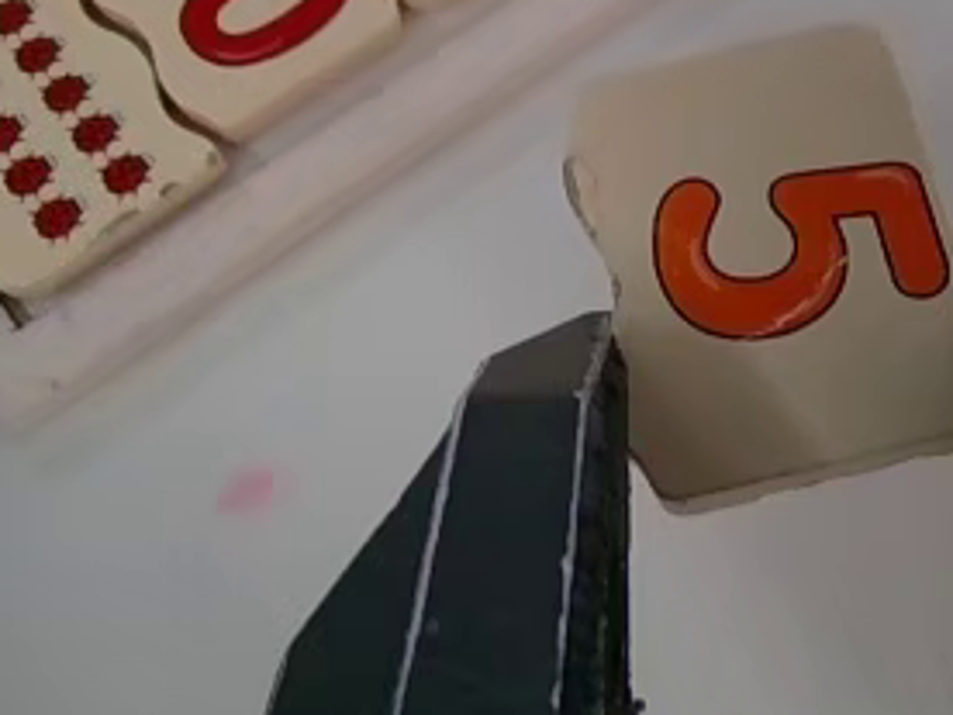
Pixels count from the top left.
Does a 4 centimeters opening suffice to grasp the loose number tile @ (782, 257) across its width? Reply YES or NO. YES
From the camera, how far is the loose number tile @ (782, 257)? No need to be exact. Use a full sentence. Seen from the camera, the loose number tile @ (782, 257) lies at a depth of 4 inches.
